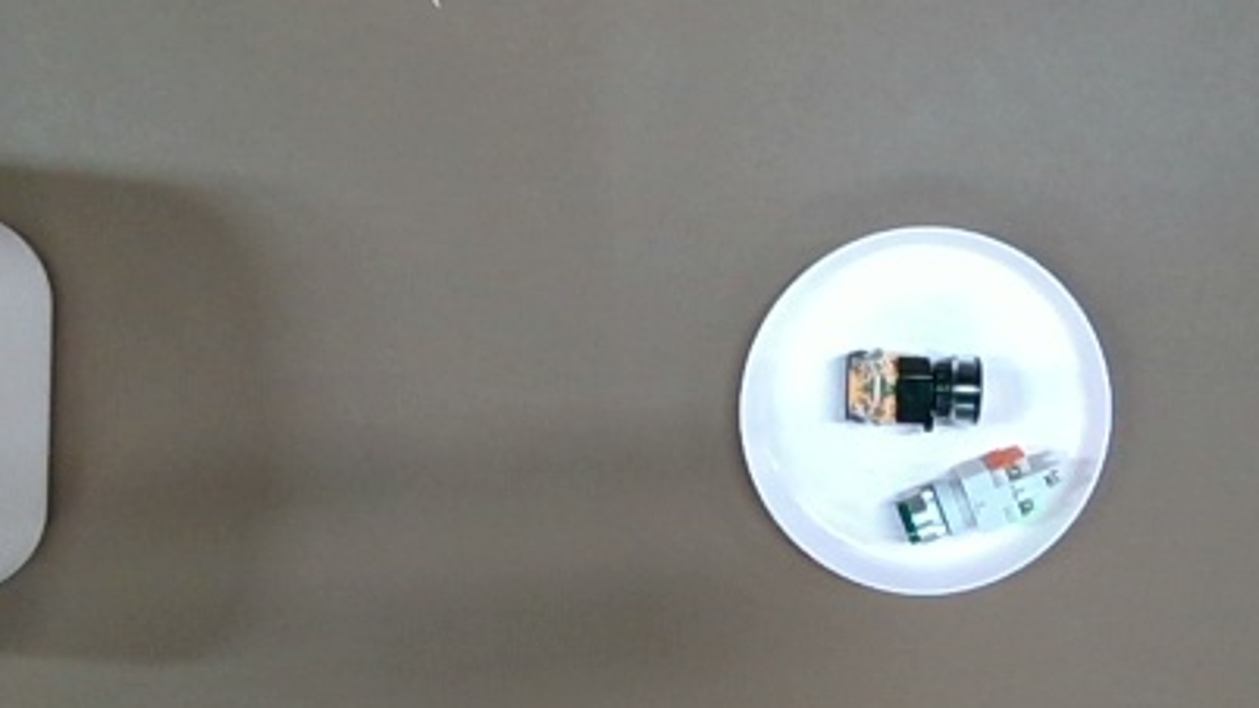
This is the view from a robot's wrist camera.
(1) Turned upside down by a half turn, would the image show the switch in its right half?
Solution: no
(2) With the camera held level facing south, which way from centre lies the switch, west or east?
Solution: west
